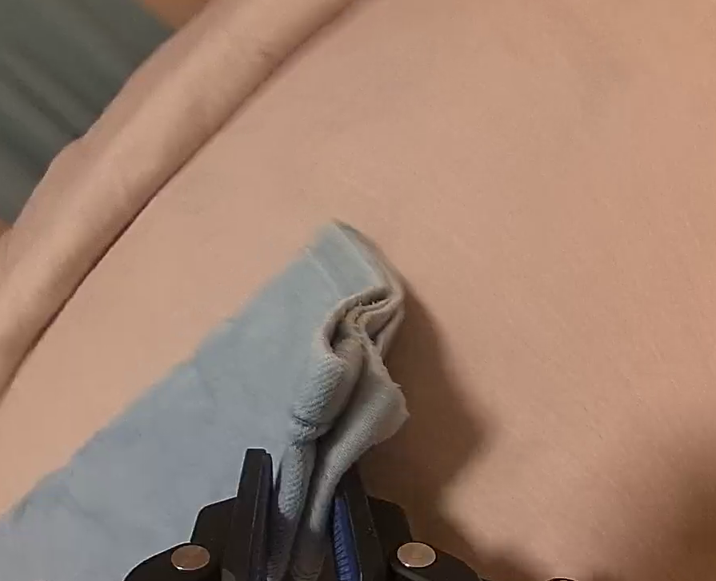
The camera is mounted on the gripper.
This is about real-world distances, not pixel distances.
The Euclidean distance from the point at (123, 175) to the point at (256, 98) measures 6.1 inches.
From where the picture was taken, the point at (247, 29) is about 17.8 inches away.
The vector from the point at (144, 129) to the point at (186, 9) has a length of 37.1 inches.
From the viewpoint of this photo, the point at (186, 9) is 45.0 inches away.
Measured from the camera, the farther of the point at (123, 175) and the point at (14, 203) is the point at (14, 203).
In this image, the depth of the point at (103, 185) is roughly 18.0 inches.
The point at (256, 98) is at a depth of 18.1 inches.
